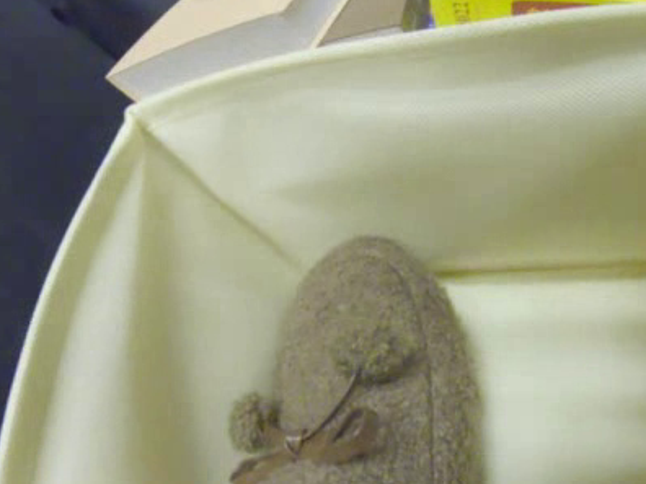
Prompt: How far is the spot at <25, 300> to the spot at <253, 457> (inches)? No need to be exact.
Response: 28 inches

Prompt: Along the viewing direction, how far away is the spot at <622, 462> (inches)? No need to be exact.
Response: 6 inches

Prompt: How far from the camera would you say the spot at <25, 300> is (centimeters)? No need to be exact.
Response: 72 centimeters

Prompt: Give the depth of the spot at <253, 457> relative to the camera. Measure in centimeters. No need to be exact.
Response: 17 centimeters

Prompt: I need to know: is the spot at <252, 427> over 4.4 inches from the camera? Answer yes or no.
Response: Yes

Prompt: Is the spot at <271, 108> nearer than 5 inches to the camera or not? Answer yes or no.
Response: No

